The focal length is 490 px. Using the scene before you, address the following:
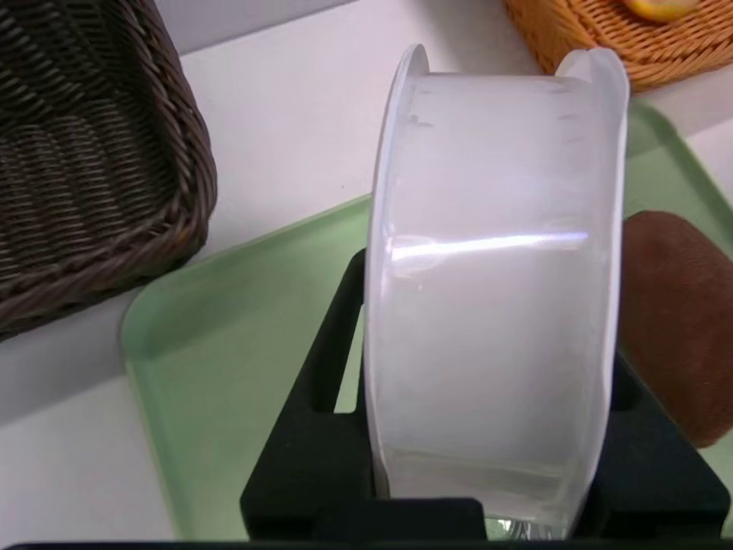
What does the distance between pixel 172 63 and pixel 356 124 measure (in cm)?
13.9

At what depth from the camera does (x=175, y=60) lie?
0.24 meters

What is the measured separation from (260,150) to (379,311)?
297 millimetres

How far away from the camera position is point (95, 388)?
0.974ft

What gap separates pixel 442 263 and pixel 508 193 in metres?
0.02

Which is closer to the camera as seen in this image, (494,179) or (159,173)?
(494,179)

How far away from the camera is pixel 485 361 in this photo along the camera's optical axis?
2.81 inches

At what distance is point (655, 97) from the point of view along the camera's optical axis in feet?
1.15

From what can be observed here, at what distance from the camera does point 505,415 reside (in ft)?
0.24

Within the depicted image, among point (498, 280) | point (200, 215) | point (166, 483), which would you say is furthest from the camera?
point (166, 483)

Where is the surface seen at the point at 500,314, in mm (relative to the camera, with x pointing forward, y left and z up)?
(71, -20, -6)

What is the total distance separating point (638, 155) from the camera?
33.3 centimetres

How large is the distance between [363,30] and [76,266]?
274 mm

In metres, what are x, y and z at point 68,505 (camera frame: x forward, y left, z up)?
(0.276, 0.160, -0.124)

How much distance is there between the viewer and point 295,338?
300 millimetres

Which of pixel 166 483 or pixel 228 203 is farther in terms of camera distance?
pixel 228 203

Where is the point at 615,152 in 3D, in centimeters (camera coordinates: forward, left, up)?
(7.4, -3.9, 1.9)

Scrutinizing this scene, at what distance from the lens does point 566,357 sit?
7.0cm

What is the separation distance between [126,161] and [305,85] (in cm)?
13.3

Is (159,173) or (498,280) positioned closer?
(498,280)

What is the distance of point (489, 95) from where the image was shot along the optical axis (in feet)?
0.29

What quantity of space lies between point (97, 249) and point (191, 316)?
97 millimetres

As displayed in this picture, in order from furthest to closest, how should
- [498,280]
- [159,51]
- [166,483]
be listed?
[166,483] > [159,51] > [498,280]
